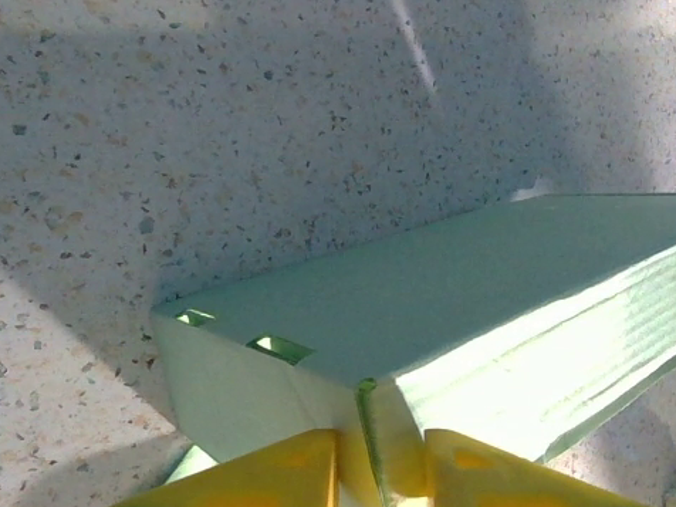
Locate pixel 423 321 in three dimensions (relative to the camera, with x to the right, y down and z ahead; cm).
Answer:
(1.7, 1.4, 11.0)

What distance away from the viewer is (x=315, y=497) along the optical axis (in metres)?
0.068

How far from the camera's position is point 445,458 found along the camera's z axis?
0.250ft

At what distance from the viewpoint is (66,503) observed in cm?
15.2

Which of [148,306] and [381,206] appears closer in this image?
[148,306]

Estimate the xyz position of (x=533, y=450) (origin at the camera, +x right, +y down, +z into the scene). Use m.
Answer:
(0.041, 0.041, 0.112)

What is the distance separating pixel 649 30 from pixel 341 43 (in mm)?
236

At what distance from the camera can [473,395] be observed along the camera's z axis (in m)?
0.099

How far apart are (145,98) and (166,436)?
9.9 centimetres

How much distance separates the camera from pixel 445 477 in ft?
0.232

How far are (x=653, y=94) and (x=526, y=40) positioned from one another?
13.1 centimetres

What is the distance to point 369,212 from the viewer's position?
20.8cm

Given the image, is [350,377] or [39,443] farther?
[39,443]

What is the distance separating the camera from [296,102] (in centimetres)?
18.8

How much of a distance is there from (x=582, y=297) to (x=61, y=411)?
13.5cm

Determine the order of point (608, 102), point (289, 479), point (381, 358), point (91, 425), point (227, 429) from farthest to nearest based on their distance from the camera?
point (608, 102)
point (91, 425)
point (227, 429)
point (381, 358)
point (289, 479)

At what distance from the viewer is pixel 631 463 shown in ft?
1.090

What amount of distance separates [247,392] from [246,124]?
0.093m

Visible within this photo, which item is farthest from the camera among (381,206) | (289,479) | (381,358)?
(381,206)

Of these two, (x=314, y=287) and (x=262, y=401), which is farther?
(x=314, y=287)

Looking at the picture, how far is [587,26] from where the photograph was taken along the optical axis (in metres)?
0.287

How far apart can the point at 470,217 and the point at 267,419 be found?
134 mm

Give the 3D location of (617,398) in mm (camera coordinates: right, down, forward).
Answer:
(67, 35, 129)
